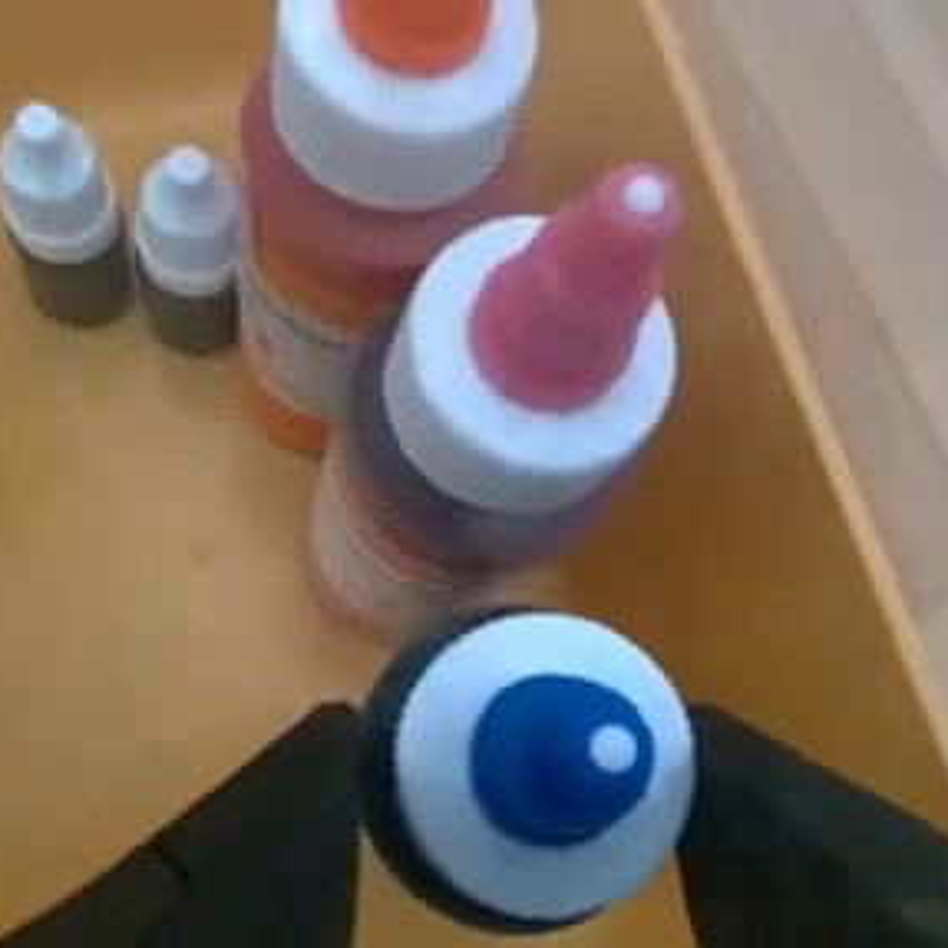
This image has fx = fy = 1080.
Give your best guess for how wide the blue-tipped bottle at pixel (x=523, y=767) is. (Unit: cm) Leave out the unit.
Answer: 2.8
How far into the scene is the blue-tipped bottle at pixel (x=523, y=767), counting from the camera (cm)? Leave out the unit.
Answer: 8.5
